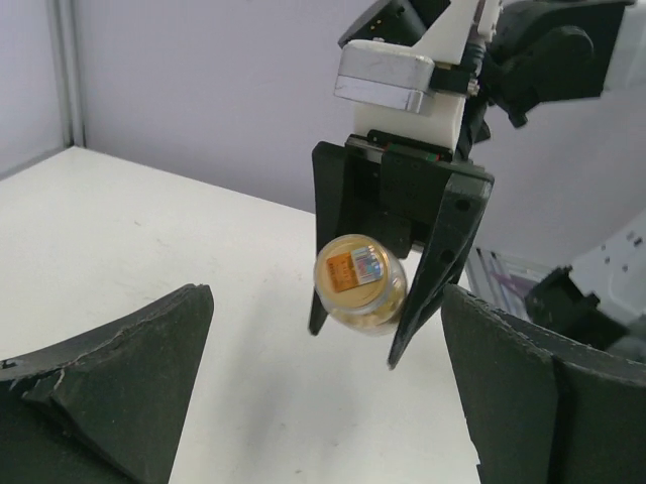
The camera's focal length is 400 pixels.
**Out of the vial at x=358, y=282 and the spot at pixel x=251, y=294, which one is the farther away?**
It would be the spot at pixel x=251, y=294.

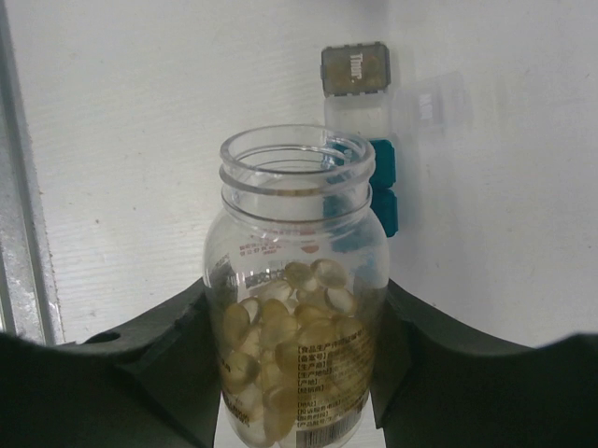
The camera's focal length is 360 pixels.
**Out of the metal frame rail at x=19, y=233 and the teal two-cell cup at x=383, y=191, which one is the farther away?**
It would be the metal frame rail.

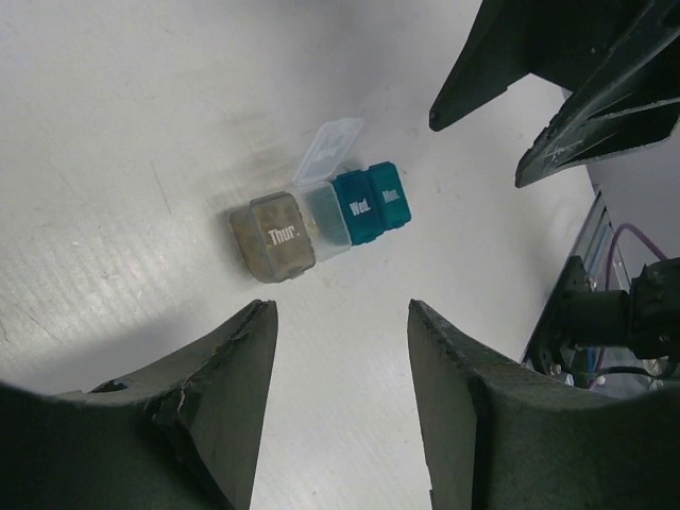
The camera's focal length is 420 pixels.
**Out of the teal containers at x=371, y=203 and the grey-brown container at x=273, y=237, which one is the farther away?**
It would be the teal containers.

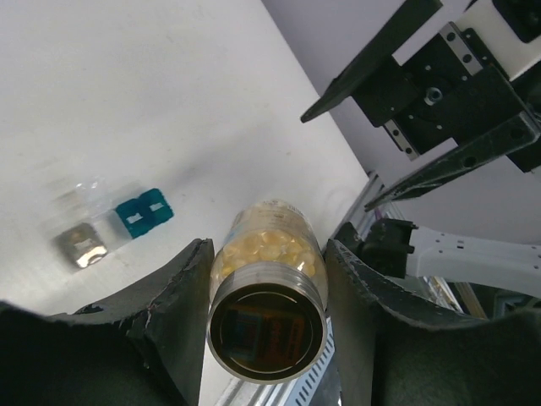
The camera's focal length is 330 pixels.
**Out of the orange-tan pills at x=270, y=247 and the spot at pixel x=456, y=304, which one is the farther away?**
It would be the spot at pixel x=456, y=304.

